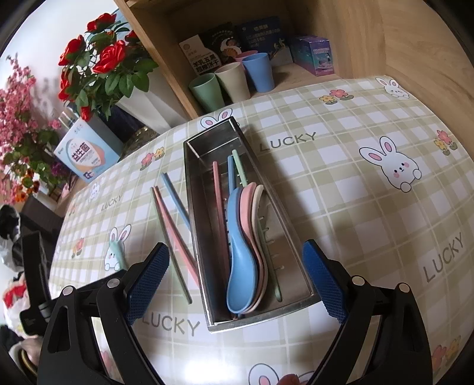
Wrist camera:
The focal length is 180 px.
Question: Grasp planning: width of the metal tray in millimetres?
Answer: 95

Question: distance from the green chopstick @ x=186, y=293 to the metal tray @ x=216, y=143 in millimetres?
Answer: 244

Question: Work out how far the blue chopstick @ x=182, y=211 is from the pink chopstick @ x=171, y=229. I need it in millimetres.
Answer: 31

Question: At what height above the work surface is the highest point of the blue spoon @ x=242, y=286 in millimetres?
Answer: 36

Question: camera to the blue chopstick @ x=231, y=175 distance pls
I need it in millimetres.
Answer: 259

